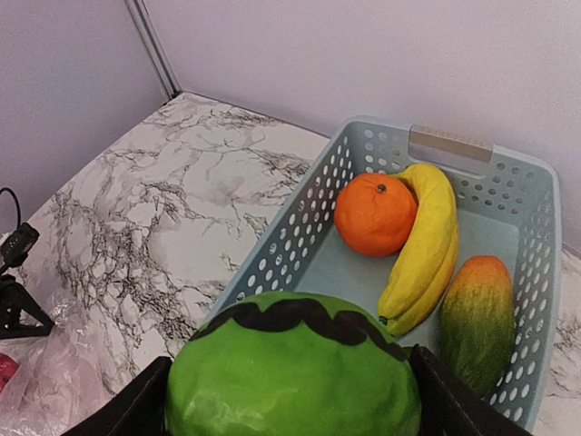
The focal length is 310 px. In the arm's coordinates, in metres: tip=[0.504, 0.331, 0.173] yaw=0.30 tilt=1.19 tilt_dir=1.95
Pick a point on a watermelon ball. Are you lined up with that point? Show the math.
Watermelon ball: at (290, 377)
Going straight down, the gripper lands at: (286, 374)
Error right in the picture ≈ 0.007 m
Error up in the picture ≈ -0.010 m
Picture right, in the arm's axes = (cos(yaw), sin(yaw)) = (cos(0.30), sin(0.30)) = (0.955, 0.296)
Picture up, in the arm's axes = (-sin(yaw), cos(yaw)) = (-0.296, 0.955)
Move = error right × picture right + error up × picture up = 0.007 × (0.955, 0.296) + (-0.010) × (-0.296, 0.955) = (0.010, -0.007) m
Target = tip + move = (0.504, 0.331) + (0.010, -0.007) = (0.514, 0.324) m
Length of the move = √(0.010² + (-0.007)²) = 0.012 m
Lined up (within 0.02 m)? 0.012 < 0.02, so yes
